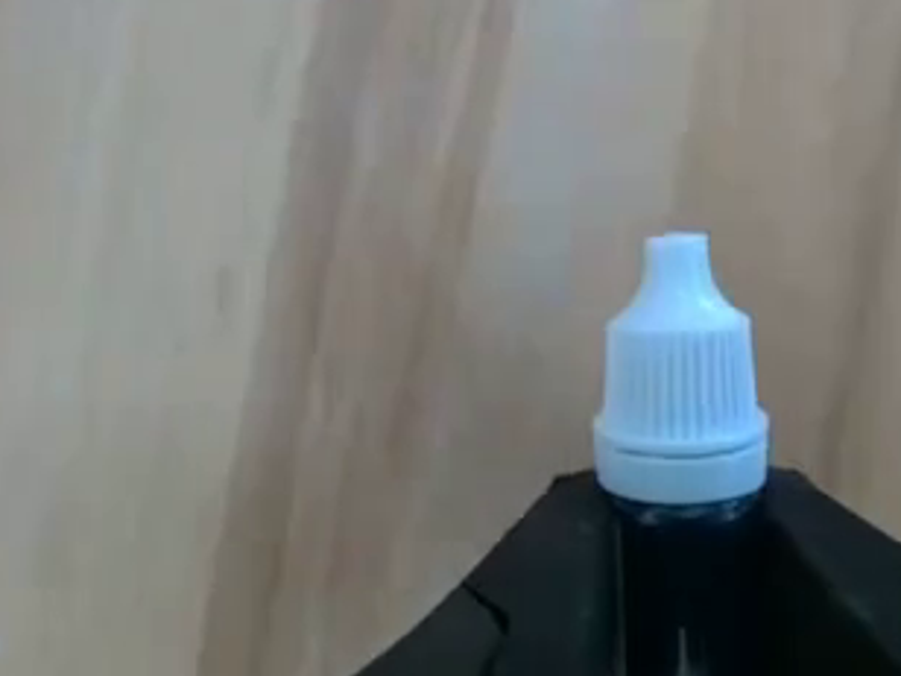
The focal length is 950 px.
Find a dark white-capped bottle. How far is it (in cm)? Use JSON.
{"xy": [683, 437], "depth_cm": 9.0}
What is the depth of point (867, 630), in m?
0.068
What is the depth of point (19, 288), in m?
0.106
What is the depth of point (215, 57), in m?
0.108
